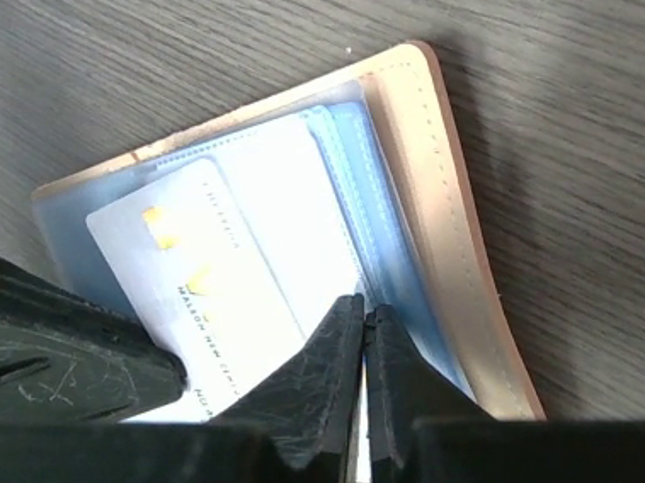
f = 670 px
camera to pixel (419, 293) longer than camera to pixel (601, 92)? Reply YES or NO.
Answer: YES
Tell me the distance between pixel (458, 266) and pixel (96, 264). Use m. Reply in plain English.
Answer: Looks like 0.124 meters.
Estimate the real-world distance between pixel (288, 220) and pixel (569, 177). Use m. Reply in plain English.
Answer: 0.063 meters or so.
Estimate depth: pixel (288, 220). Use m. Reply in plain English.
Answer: About 0.153 meters.
